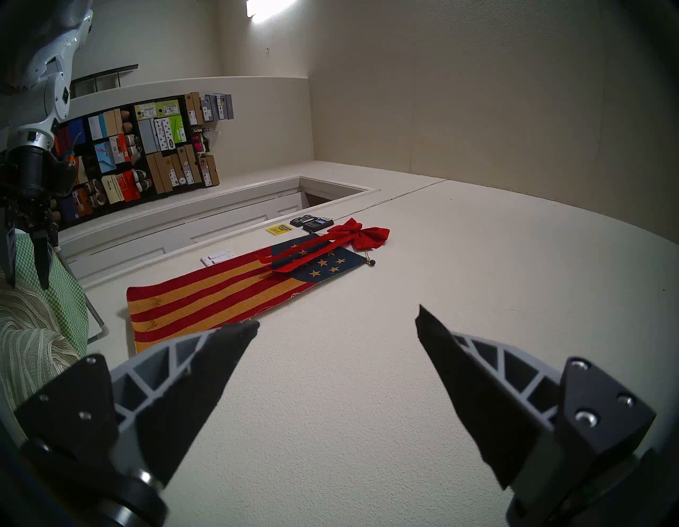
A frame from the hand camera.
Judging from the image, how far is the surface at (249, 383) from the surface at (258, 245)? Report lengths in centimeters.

66.0 cm

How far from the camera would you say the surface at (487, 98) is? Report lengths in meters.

1.489 m

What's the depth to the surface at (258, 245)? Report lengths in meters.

1.065 m

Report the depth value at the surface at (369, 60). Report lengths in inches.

79.4 in

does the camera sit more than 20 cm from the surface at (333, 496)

yes

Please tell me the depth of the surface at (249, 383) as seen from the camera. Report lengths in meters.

0.500 m

